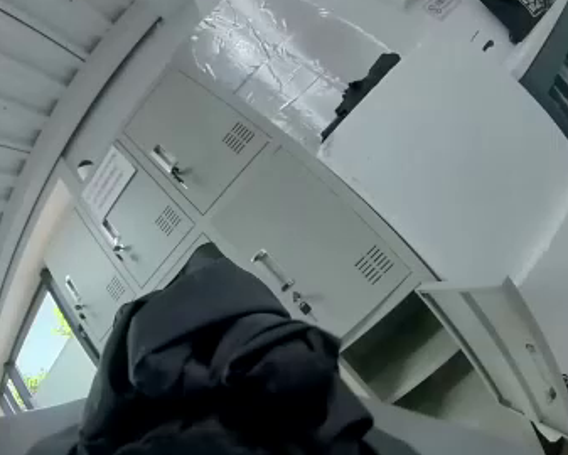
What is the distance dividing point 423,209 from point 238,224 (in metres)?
0.403

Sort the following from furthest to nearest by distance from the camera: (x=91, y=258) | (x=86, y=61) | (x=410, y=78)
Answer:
(x=86, y=61) > (x=91, y=258) > (x=410, y=78)

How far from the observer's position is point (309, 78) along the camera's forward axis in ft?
2.317

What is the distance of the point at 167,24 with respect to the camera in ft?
3.744

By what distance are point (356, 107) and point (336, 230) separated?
26.8 centimetres

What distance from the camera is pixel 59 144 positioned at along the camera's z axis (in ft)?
3.556

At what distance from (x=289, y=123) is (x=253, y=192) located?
0.245 meters

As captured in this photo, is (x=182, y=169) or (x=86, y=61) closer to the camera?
(x=182, y=169)

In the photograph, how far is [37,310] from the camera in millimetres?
1371

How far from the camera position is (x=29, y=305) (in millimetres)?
1369

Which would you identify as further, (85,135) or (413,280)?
(85,135)

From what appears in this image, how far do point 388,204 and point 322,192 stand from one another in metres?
0.142

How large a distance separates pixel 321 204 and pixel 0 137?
171.9 cm

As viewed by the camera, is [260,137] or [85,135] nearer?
[260,137]

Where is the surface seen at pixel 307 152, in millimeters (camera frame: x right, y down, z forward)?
(57, -173, 591)

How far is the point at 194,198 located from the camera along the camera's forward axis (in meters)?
0.620

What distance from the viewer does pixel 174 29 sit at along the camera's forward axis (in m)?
1.135

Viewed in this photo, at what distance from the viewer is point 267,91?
27.96 inches

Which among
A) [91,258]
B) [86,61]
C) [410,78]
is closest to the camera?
[410,78]

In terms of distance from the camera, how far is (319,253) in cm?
56.5

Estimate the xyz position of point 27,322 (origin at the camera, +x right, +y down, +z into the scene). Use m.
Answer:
(-2.135, 0.780, 1.375)

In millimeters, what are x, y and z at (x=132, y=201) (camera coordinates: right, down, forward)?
(-427, -83, 643)

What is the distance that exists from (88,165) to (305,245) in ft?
2.477
